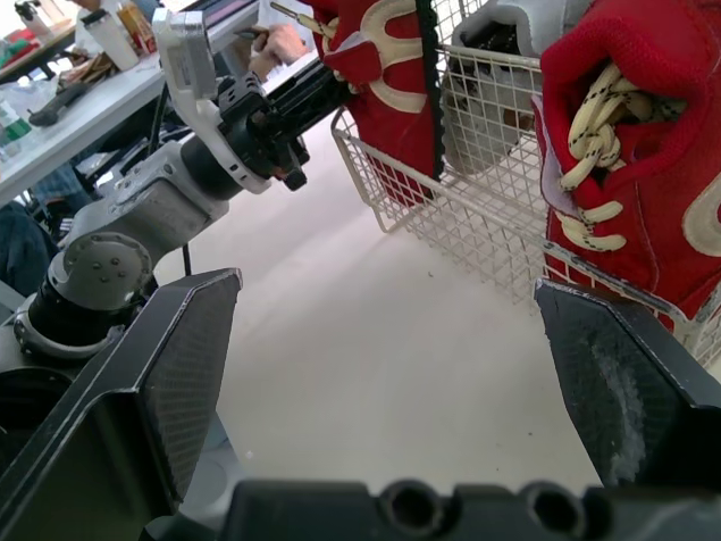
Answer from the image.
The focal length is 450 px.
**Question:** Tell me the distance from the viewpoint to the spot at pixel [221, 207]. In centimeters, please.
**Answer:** 30.5 cm, roughly.

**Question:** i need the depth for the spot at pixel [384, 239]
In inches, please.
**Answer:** The depth is 15.5 in.

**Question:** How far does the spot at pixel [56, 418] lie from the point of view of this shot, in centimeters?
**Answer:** That's 5.7 cm.

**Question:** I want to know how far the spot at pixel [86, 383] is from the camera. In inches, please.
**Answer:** Somewhere near 2.4 in.

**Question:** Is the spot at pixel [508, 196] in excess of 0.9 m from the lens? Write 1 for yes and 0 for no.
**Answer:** 0

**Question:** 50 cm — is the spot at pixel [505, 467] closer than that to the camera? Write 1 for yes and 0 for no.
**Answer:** 1

